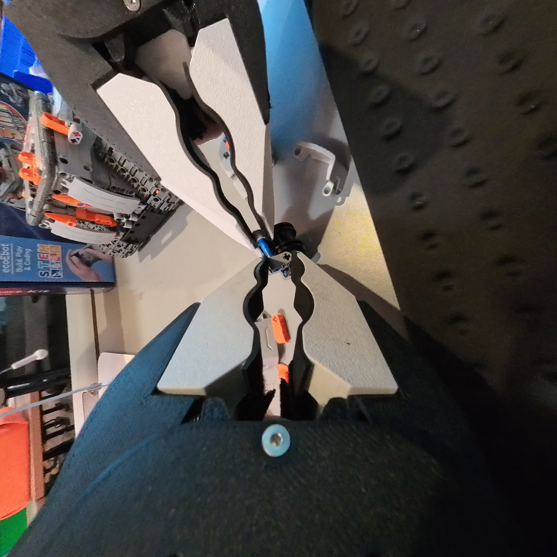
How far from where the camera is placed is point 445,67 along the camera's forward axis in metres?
0.115

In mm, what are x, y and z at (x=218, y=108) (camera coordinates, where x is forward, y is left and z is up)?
(111, 29, 80)

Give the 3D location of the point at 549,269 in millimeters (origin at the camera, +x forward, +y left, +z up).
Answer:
(95, -110, 4)

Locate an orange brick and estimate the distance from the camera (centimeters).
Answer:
(280, 328), 18.6 centimeters

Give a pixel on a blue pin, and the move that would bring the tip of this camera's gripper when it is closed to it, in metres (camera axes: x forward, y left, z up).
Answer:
(265, 245), offset (-0.006, 0.008, 0.005)

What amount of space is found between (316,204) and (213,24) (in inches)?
4.30

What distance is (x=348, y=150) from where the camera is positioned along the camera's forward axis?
0.535 ft

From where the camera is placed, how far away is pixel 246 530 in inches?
1.51

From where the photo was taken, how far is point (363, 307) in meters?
0.091

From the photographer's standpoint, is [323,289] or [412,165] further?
[412,165]

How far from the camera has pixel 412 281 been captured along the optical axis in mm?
125

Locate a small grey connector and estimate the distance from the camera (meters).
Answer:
(281, 261), 0.145 meters

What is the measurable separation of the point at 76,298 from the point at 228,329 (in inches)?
23.04

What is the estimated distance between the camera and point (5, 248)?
290 mm

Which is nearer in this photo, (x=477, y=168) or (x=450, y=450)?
(x=450, y=450)

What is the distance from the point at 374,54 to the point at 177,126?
11.9 cm

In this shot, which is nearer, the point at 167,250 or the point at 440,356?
the point at 440,356

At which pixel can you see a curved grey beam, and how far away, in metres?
[323, 153], 0.148 metres

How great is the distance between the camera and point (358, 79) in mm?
139

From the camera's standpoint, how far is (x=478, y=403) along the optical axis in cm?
10.8

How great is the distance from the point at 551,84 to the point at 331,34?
123 mm
